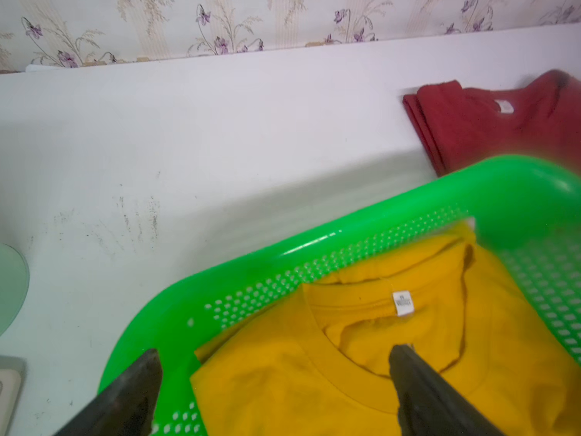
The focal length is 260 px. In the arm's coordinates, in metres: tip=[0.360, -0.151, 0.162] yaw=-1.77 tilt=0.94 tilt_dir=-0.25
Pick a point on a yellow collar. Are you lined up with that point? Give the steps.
Yellow collar: at (354, 368)
Where the gripper would land if lowered vertically: (268, 354)
Gap right in the image ≈ 0.066 m
Gap up in the image ≈ -0.010 m
Image right, in the arm's axes = (cos(yaw), sin(yaw)) = (cos(-1.77), sin(-1.77)) = (-0.198, -0.980)
Image up, in the arm's axes = (-sin(yaw), cos(yaw)) = (0.980, -0.198)
Move = gap right × image right + gap up × image up = 0.066 × (-0.198, -0.980) + (-0.010) × (0.980, -0.198) = (-0.023, -0.063) m
New position = tip + move = (0.360, -0.151) + (-0.023, -0.063) = (0.337, -0.214) m
Length of the move = √((-0.023)² + (-0.063)²) = 0.067 m
Lined up (within 0.02 m)? 0.067 ≥ 0.02, so no
